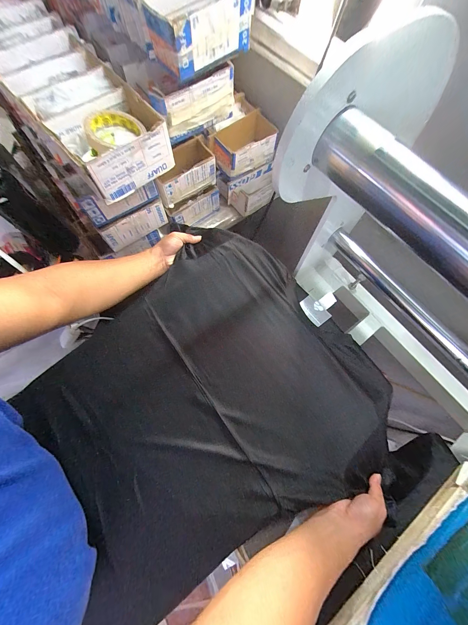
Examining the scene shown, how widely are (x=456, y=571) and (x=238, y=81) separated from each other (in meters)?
1.002

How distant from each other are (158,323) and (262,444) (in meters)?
0.279

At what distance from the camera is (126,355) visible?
43.8cm

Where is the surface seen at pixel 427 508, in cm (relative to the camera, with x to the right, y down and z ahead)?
(30.0, 30.4, 36.7)

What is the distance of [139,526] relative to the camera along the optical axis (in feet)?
1.137

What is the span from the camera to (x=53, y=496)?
0.290 metres

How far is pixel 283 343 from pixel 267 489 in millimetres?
235

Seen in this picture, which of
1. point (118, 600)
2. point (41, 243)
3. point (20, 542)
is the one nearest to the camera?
point (20, 542)

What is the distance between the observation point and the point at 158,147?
0.398 m

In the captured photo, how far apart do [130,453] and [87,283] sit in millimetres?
283

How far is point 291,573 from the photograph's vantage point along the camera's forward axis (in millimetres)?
288

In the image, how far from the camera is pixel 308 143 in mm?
197

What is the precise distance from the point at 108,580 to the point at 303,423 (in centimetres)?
34.5

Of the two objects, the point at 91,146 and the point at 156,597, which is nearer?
the point at 156,597

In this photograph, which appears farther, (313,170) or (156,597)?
(156,597)

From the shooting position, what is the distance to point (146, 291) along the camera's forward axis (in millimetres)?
485

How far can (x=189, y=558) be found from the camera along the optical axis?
339 millimetres

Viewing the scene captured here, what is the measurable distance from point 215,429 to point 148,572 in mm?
196

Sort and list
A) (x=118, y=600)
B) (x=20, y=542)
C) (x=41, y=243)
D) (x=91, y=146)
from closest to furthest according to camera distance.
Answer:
(x=20, y=542), (x=118, y=600), (x=91, y=146), (x=41, y=243)

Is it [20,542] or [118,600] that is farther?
[118,600]

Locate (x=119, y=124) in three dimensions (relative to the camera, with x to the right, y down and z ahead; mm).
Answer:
(-200, -327, 413)

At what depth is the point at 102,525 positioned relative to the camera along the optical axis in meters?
0.346

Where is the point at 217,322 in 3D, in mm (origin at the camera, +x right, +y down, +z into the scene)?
(-32, 20, 451)
